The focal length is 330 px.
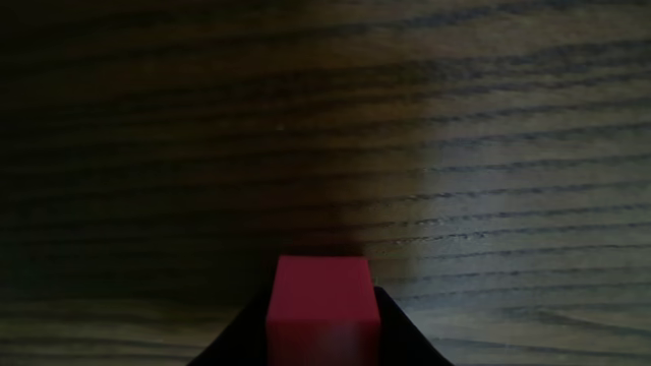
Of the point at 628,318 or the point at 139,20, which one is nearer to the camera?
the point at 139,20

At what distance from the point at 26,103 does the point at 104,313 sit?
0.063 metres

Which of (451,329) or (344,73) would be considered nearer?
(344,73)

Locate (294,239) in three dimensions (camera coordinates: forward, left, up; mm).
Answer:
(94, 7, -16)

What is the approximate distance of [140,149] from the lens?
0.084 meters

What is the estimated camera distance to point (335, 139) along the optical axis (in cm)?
8.5

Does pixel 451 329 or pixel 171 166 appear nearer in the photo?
pixel 171 166

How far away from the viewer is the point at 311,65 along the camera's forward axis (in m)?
0.079

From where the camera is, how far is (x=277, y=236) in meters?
0.093

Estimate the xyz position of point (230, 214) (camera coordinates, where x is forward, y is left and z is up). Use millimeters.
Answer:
(90, 24, -8)

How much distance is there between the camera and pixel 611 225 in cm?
9.6

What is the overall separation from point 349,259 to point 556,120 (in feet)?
0.217

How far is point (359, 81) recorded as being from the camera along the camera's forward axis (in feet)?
0.264

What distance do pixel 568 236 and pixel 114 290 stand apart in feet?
0.444

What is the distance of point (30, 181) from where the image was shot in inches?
3.37

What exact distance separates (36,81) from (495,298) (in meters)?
0.140

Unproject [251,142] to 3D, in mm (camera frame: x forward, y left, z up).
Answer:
(84, 17, 10)

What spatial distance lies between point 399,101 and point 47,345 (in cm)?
12.9

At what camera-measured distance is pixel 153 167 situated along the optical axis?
8.5 centimetres

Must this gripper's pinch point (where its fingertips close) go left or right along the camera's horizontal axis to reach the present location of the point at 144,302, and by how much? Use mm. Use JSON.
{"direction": "left", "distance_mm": 52}

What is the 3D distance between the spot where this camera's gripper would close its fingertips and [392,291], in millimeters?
23

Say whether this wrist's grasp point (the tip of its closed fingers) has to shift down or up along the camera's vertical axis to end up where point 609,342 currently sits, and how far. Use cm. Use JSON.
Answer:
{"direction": "down", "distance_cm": 1.8}

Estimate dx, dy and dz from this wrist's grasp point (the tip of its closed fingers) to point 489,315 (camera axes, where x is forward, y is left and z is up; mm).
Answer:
(9, -55, -7)

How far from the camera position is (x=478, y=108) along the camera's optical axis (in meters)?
0.084
